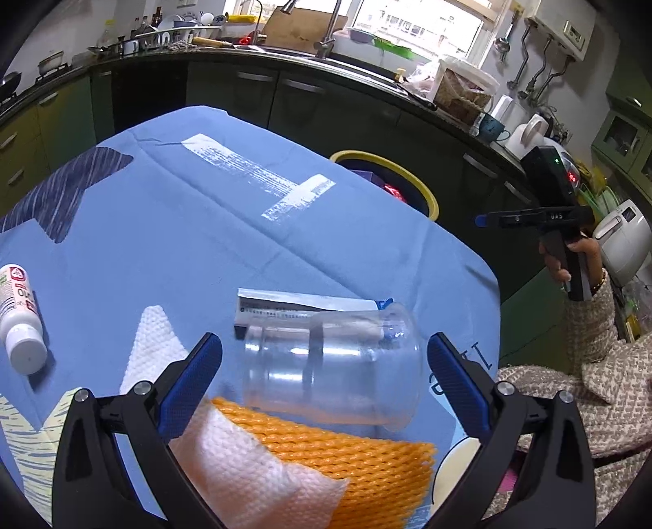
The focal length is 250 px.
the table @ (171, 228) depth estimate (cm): 20
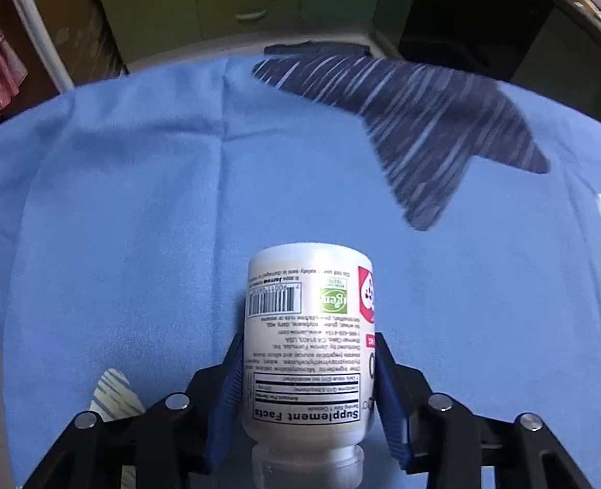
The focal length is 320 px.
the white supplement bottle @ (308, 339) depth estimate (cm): 9
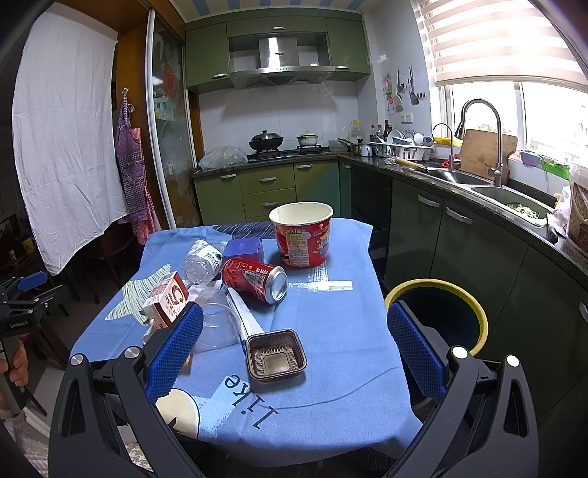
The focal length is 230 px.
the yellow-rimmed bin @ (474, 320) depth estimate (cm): 33
